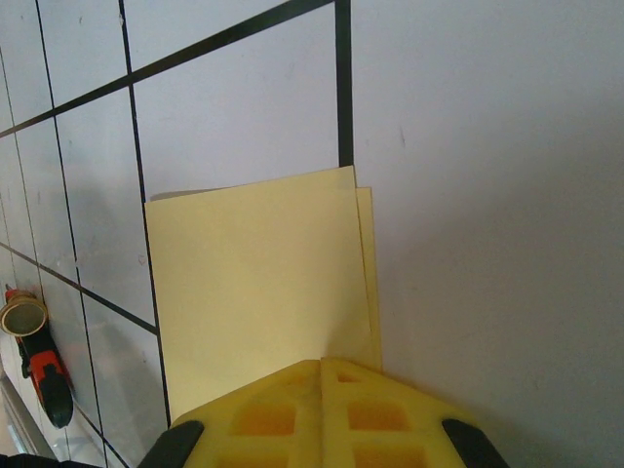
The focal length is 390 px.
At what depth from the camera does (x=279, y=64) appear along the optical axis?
9.0 centimetres

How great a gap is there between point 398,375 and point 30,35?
26.3 cm

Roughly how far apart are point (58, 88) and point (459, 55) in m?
0.21

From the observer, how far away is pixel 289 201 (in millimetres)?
94

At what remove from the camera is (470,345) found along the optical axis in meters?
0.07

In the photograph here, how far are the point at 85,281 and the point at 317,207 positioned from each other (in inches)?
7.32

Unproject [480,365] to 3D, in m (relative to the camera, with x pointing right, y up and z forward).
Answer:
(0.030, -0.023, 0.068)

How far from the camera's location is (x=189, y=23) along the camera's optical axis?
111mm

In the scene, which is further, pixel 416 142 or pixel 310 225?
pixel 310 225

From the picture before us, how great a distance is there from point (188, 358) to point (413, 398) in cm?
10.0

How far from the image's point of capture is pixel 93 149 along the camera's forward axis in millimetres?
178

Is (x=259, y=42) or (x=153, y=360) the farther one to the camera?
(x=153, y=360)

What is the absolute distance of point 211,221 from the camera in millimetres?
119

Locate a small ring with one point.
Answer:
(21, 314)

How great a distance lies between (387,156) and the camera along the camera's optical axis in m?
0.07

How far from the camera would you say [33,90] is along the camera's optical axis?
0.749 ft

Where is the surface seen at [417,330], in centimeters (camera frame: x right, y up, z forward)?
(2.1, -1.8, 7.6)

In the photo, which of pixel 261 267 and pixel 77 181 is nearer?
pixel 261 267
